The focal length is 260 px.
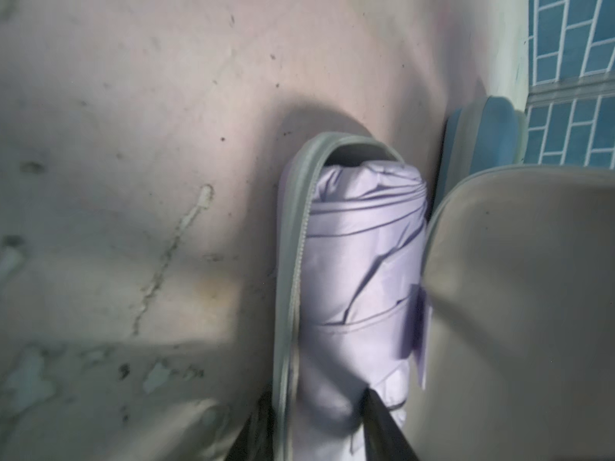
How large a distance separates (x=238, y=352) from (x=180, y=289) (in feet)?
0.103

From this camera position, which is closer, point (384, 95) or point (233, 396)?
point (233, 396)

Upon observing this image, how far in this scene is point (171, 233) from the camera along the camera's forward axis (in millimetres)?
70

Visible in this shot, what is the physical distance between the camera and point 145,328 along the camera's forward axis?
0.223ft

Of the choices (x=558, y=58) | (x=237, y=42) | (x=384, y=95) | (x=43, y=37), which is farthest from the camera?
(x=558, y=58)

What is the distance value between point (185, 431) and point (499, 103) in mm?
241

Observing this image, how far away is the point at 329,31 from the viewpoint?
103mm

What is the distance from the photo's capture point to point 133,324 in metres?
0.066

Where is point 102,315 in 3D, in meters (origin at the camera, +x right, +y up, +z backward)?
(-0.048, -0.019, -0.062)

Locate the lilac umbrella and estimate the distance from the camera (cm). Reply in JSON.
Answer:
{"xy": [360, 260], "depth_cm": 8.2}

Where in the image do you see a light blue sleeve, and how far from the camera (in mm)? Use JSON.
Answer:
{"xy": [481, 139], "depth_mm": 174}

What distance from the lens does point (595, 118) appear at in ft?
1.890

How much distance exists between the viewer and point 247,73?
0.081m

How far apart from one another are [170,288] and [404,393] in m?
0.099

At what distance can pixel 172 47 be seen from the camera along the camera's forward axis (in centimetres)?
6.7

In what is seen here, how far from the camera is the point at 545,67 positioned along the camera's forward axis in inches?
22.84

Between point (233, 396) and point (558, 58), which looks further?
point (558, 58)

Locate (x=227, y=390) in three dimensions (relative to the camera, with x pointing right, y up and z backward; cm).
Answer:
(-2.8, -5.2, -8.8)

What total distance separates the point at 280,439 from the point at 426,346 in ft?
0.213
